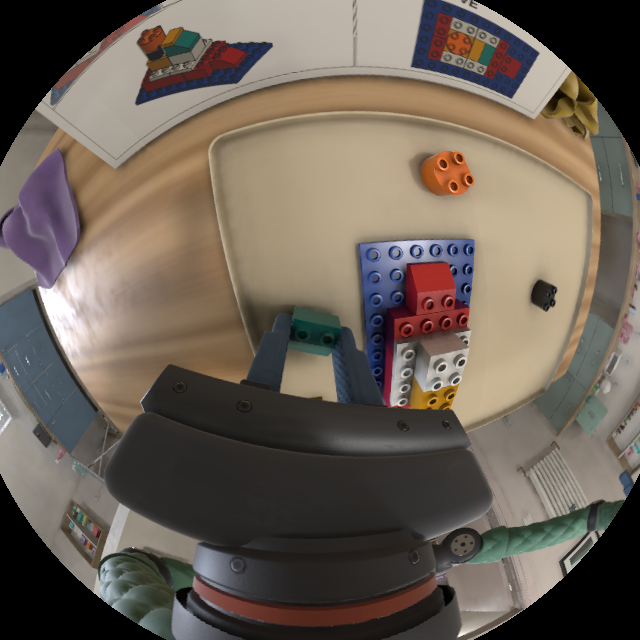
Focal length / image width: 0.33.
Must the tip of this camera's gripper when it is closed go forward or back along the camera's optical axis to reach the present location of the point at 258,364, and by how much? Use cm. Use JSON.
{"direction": "back", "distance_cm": 6.2}

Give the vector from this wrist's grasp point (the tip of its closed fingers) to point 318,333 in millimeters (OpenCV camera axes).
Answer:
(4, 0, -16)

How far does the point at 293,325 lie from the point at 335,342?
0.098 ft

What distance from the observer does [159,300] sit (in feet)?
0.504

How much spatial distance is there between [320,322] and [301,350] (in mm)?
31

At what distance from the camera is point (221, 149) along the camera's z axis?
0.102m

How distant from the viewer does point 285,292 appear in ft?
0.497

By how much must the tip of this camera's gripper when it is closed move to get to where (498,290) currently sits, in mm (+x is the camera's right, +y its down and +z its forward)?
(176, -37, 1)

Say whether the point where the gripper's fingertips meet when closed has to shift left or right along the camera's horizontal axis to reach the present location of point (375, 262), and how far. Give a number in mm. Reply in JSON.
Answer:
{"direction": "right", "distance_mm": 43}

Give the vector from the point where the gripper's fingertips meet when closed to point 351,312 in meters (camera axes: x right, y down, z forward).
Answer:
(0.029, -0.014, 0.007)

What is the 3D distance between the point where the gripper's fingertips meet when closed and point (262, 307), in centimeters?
4.2

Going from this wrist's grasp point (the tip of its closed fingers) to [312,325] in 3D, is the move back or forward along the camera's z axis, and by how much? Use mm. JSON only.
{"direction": "back", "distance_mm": 18}

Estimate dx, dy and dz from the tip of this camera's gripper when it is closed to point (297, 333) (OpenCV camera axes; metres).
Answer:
(-0.009, 0.000, -0.021)

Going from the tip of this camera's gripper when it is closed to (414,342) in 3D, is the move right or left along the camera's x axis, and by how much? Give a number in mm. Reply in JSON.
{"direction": "right", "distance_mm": 70}

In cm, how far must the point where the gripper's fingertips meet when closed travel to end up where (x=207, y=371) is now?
12.0

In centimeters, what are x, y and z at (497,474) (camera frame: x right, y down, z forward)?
(139.5, 121.4, 94.0)

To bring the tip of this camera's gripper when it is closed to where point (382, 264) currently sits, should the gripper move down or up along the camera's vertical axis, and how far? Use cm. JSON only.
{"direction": "up", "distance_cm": 4.6}

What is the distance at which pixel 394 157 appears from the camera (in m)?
0.110

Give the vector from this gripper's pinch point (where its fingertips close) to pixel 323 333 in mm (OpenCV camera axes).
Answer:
(7, 0, -19)

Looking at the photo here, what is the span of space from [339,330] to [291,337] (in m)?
0.031
